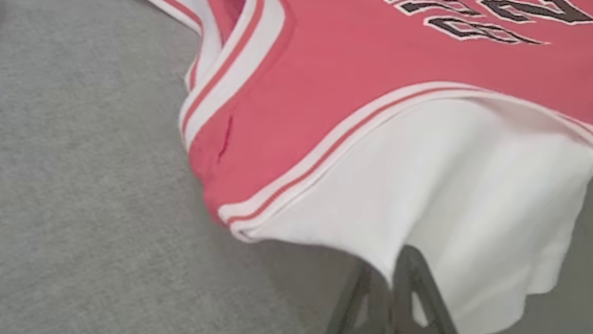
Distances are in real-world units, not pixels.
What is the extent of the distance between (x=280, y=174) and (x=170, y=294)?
0.240 ft

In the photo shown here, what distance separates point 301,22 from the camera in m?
0.262

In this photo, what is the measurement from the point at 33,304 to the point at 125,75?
11.0 centimetres

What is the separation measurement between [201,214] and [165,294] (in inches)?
1.43

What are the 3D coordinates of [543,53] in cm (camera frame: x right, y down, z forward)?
(13.9, -6.5, 27.7)

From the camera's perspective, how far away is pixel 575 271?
24.1 cm

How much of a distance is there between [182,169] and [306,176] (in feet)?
0.305

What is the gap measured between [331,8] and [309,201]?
0.163 meters

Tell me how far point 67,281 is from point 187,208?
0.167 feet

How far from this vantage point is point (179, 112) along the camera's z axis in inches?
9.69

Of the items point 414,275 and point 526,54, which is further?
point 526,54

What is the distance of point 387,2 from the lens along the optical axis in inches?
11.30

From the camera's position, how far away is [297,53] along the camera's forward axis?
24.0cm

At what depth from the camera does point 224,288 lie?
20.5cm

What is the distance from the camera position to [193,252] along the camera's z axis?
0.692ft

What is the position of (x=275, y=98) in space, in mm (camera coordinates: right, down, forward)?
(-8, -27, 214)

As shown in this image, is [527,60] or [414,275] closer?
[414,275]

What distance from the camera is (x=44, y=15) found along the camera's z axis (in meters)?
0.269

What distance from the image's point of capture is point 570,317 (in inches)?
9.01

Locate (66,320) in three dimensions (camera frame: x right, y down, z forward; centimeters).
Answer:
(-8.1, 5.5, 19.1)
